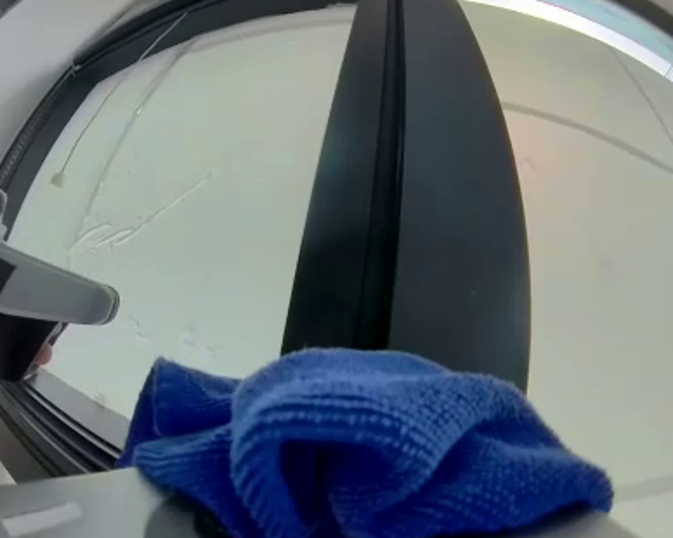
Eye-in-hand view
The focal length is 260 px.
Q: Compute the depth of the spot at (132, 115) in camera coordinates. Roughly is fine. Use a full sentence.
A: From the viewpoint of this photo, the spot at (132, 115) is 0.39m away.
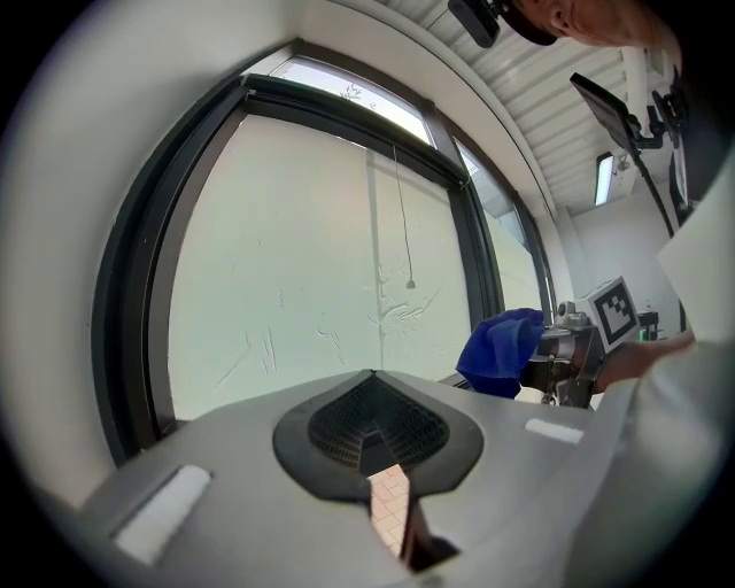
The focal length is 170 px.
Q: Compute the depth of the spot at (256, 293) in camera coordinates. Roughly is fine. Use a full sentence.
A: From the viewpoint of this photo, the spot at (256, 293) is 0.27m away.
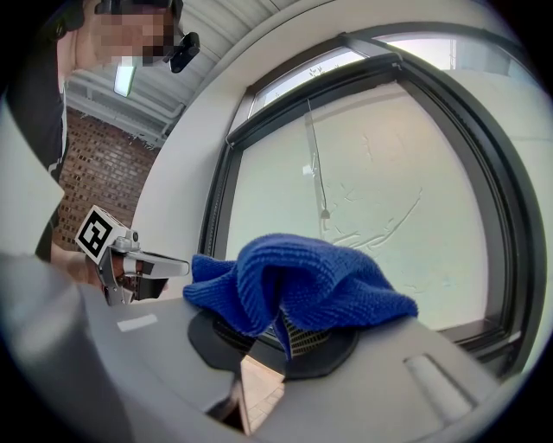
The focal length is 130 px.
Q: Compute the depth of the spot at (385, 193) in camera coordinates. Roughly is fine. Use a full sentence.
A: From the viewpoint of this photo, the spot at (385, 193) is 0.24m away.
